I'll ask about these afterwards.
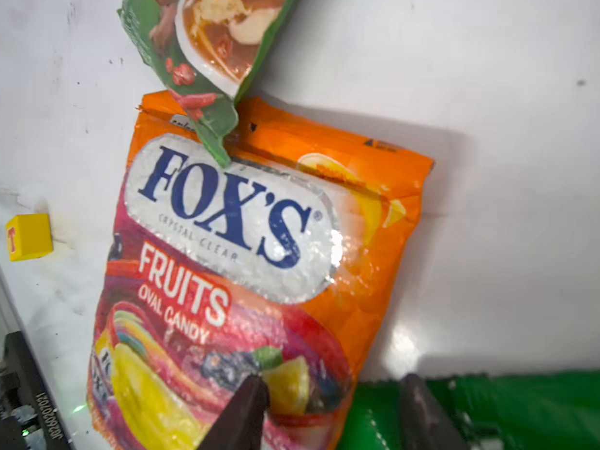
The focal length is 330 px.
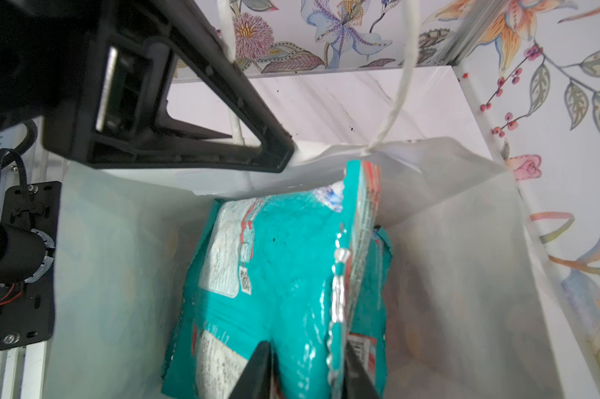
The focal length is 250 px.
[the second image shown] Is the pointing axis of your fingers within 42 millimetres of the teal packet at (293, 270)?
Yes
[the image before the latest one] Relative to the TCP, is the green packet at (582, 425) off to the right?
Yes
